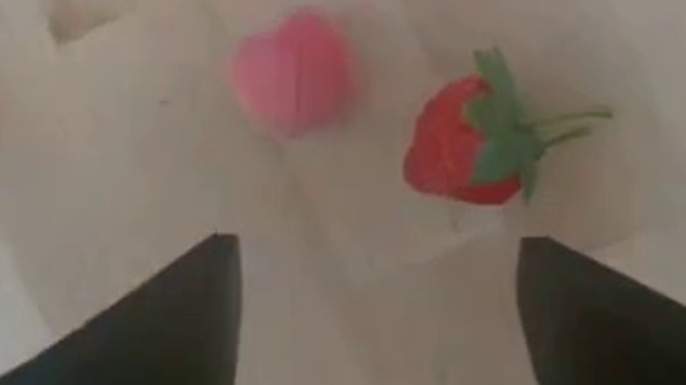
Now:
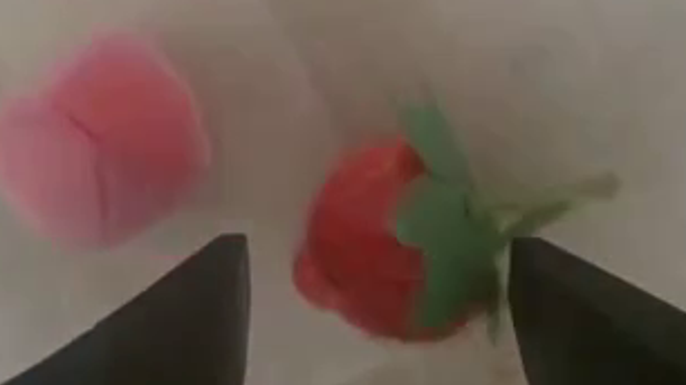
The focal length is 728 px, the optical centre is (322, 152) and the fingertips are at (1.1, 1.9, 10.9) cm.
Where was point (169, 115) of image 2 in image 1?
[334, 60]
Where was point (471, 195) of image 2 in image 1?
[520, 115]
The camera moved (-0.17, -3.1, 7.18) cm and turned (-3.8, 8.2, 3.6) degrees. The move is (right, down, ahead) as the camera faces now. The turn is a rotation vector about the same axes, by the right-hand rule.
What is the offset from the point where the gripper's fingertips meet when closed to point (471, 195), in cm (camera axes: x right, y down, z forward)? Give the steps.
In image 1: (520, 115)
Lens distortion: small
Without the rotation = (520, 115) rotated by (3.8, -8.2, -3.6) degrees = (408, 59)
Disparity in y = 59 - 195 = -136 px
Pixels from centre = 59 - 152 = -93 px
Depth = (focal length * move down - pixels from centre * move ahead) / disparity = (728 * (-3.1) - (-93) * 7.18) / (-136) = (-2256.8 - (-667.74)) / (-136) = -1589.06 / (-136) = 11.7 cm
Right of the camera = (x - centre x) * depth / focal length = (471 - 322) * 11.7 / 728 = 2.4 cm
Down from the camera = (y - centre y) * depth / focal length = (195 - 152) * 11.7 / 728 = 0.7 cm
Offset = (right, down, depth) - fingertips = (2.4, 0.7, 11.7) - (1.1, 1.9, 10.9) = (1.3, -1.2, 0.8) cm
Between the fingers? maybe
